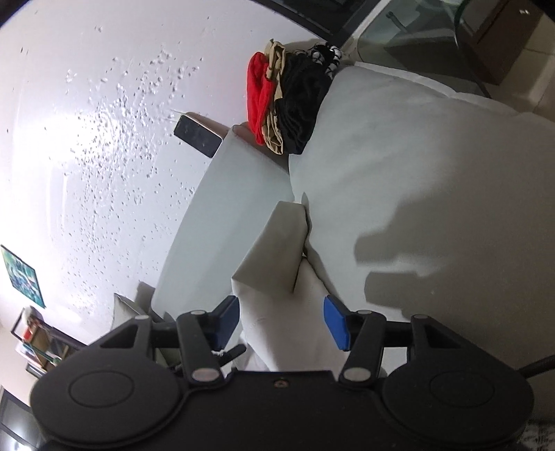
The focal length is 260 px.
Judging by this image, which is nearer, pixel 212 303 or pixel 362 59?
pixel 362 59

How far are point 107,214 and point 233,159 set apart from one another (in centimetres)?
63.9

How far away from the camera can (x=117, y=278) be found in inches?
42.56

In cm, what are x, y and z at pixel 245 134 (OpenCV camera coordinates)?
(-10.2, -29.0, 65.5)

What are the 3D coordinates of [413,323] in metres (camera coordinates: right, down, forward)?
(0.048, 0.030, 0.083)

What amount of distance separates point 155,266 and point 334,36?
44.05 inches

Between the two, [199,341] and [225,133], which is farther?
[225,133]

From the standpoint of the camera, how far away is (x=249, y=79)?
462mm

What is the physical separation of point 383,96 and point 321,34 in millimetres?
563

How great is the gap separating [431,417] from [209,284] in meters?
0.860

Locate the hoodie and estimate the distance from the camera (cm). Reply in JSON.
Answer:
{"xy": [301, 98], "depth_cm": 41.3}

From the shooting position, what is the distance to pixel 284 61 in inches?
15.62

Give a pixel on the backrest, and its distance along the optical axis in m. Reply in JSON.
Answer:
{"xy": [222, 208], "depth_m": 0.714}

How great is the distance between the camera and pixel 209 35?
534 millimetres

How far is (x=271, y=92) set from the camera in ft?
1.408

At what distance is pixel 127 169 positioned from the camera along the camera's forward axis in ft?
2.515

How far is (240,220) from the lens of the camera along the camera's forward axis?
2.329ft

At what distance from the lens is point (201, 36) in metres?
0.533

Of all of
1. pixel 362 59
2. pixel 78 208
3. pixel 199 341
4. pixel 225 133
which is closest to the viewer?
pixel 199 341
